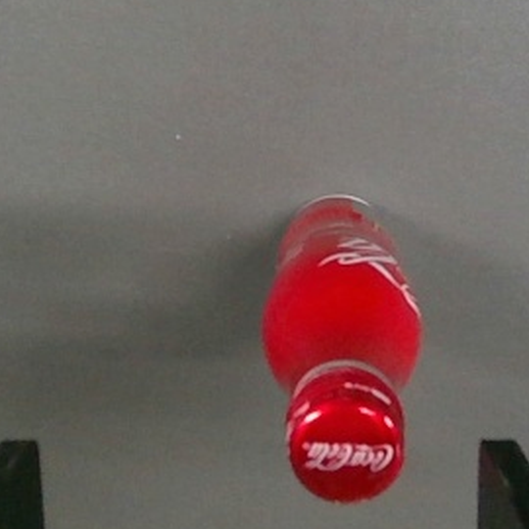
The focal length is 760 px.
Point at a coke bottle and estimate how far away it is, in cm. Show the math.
Pixel: (339, 312)
Edge pixels: (265, 348), (418, 348)
Span in the image = 418 - 265 = 153 px
Real span ≈ 4.6 cm
Depth = focal length × real span / span in the image = 760 × 4.6 / 153 = 22.8 cm
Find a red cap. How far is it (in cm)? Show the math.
Pixel: (343, 420)
Edge pixels: (344, 363), (344, 500)
Span in the image = 500 - 363 = 137 px
Real span ≈ 3.1 cm
Depth = focal length × real span / span in the image = 760 × 3.1 / 137 = 17.2 cm
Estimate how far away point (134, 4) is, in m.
0.336
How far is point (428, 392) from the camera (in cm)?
36.6
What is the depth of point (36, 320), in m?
0.364
